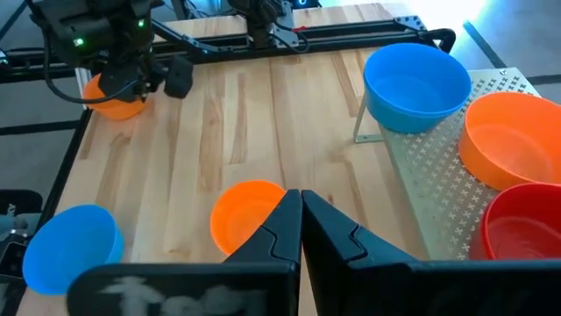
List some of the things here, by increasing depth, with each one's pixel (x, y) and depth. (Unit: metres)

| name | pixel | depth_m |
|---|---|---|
| red bowl | [523, 221] | 0.272 |
| perforated metal rack | [448, 204] | 0.297 |
| orange bowl | [507, 140] | 0.331 |
| blue bowl | [410, 88] | 0.373 |
| blue bowl | [78, 240] | 0.423 |
| orange bowl | [240, 210] | 0.441 |

